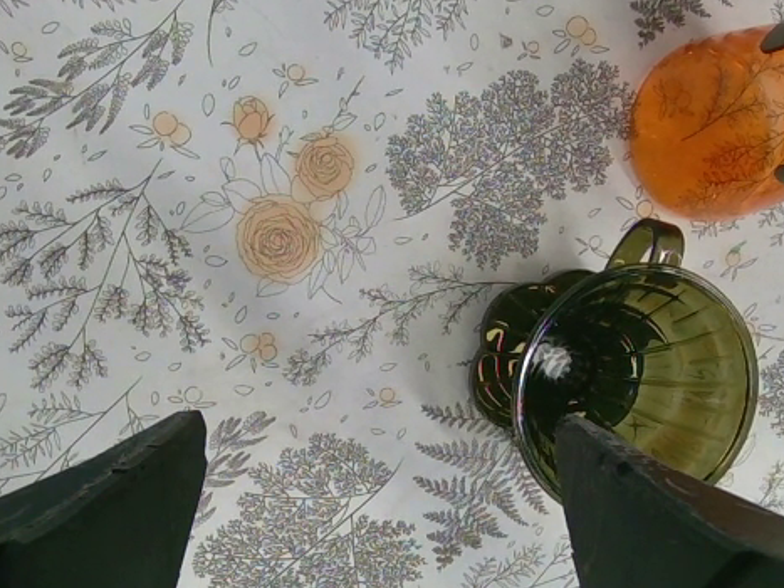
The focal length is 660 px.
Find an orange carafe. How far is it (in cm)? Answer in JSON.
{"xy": [721, 120], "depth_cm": 27.5}
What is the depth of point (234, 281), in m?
0.31
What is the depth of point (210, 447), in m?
0.32
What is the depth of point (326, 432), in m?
0.33
